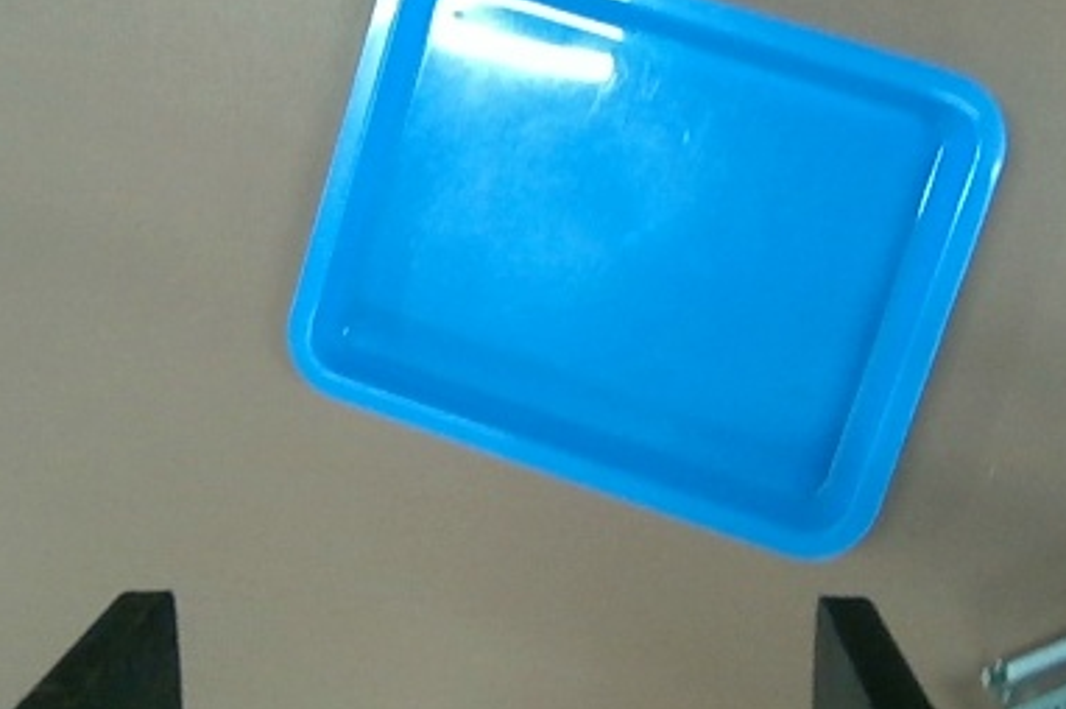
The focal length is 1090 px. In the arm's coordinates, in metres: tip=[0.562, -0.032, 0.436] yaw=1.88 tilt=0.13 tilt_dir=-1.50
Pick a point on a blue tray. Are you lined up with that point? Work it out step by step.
Blue tray: at (646, 235)
Where the gripper would land: (644, 310)
Gap right in the picture ≈ 0.001 m
Gap up in the picture ≈ 0.042 m
Picture right, in the arm's axes = (cos(yaw), sin(yaw)) = (cos(1.88), sin(1.88)) = (-0.304, 0.953)
Picture up, in the arm's axes = (-sin(yaw), cos(yaw)) = (-0.953, -0.304)
Move = gap right × picture right + gap up × picture up = 0.001 × (-0.304, 0.953) + 0.042 × (-0.953, -0.304) = (-0.040, -0.012) m
New position = tip + move = (0.562, -0.032) + (-0.040, -0.012) = (0.522, -0.044) m
Length of the move = √((-0.040)² + (-0.012)²) = 0.042 m
Lined up (within 0.02 m)? 0.042 ≥ 0.02, so no
